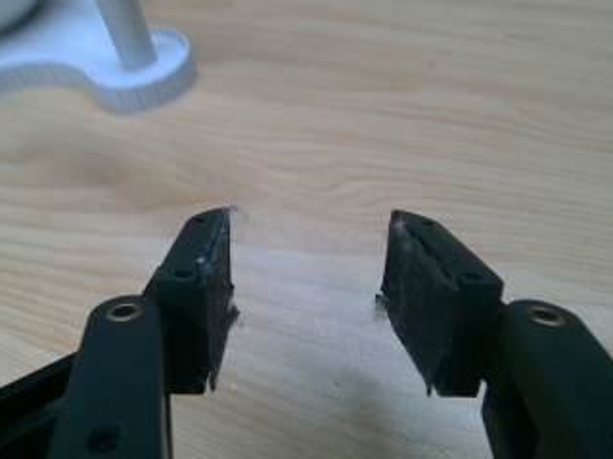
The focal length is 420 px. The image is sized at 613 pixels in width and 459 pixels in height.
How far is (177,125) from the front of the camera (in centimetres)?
20.8

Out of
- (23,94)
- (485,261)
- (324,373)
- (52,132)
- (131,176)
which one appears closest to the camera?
(324,373)

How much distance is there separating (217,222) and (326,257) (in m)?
0.07

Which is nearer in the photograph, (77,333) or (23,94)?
(77,333)

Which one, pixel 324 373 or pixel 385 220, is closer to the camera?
pixel 324 373

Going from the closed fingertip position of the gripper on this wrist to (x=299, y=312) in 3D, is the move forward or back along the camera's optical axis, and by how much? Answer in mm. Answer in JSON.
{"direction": "forward", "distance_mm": 33}

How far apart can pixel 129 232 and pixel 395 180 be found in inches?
4.51

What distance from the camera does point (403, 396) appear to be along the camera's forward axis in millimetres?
129

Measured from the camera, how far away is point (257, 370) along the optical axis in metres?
0.13

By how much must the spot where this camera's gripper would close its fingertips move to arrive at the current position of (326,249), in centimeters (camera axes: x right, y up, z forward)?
(0.7, 0.1, 4.9)

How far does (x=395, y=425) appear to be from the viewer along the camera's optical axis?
0.12 meters

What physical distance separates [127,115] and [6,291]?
0.352ft

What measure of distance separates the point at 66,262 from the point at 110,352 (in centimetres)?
12.1

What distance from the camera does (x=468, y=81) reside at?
0.22m

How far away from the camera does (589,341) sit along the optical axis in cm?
6.7

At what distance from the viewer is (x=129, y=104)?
21.3 cm

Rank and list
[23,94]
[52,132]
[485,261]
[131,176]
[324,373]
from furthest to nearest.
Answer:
[23,94] > [52,132] > [131,176] > [485,261] > [324,373]

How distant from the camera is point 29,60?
22.7 cm

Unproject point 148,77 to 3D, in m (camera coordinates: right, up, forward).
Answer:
(-0.083, 0.080, 0.211)

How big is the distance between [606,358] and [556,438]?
0.02 metres

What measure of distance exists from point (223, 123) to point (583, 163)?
16.2 cm

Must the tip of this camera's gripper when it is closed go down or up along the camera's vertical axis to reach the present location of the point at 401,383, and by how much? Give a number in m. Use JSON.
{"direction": "down", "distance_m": 0.039}

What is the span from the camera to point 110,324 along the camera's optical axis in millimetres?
66

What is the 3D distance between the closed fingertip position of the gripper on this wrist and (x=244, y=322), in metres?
0.04

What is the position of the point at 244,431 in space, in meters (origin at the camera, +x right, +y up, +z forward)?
(-0.019, -0.061, 0.123)

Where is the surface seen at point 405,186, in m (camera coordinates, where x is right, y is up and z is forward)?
(0.041, 0.018, 0.179)

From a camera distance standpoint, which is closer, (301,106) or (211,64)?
(301,106)
